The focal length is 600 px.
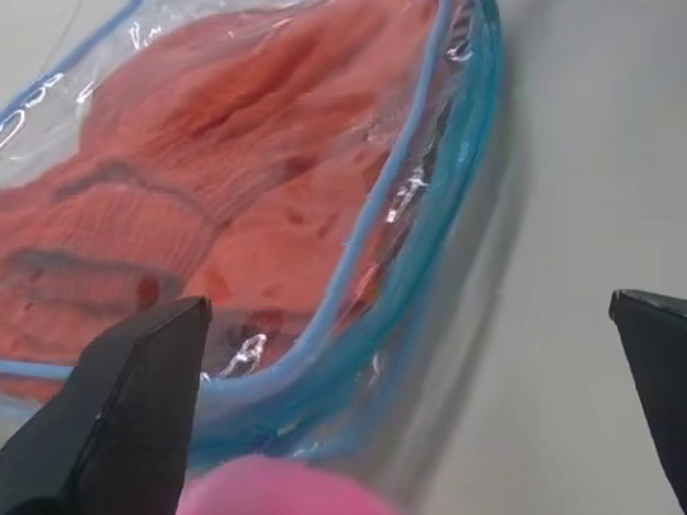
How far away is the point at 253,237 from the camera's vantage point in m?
0.18

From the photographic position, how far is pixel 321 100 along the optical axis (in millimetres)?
211

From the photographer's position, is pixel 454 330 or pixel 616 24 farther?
pixel 616 24

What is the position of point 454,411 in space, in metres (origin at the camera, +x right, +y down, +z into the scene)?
(0.028, 0.039, 0.151)

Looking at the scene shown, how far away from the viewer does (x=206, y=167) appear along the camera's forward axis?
203 mm

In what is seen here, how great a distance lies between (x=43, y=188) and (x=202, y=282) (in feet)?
0.29

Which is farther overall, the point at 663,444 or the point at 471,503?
the point at 471,503

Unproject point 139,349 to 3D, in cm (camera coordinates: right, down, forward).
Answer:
(-2.5, 1.1, 7.3)

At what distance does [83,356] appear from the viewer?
74mm

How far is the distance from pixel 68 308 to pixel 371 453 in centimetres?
10.4

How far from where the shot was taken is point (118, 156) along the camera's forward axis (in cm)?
22.0

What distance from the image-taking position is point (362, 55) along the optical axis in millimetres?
220

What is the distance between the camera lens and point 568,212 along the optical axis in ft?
0.60

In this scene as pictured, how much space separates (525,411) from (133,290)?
116 mm

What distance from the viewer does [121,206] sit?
0.20m

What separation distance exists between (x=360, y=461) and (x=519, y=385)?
0.145 ft

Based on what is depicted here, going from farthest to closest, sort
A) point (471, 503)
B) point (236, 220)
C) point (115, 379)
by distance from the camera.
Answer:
1. point (236, 220)
2. point (471, 503)
3. point (115, 379)

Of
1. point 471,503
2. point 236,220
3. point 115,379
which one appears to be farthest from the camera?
point 236,220

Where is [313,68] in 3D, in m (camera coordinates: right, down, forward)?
(-0.011, -0.070, 0.223)

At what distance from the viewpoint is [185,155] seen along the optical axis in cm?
21.1

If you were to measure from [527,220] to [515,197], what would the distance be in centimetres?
1.1

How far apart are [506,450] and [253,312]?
72mm

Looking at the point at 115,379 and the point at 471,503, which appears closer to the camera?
the point at 115,379
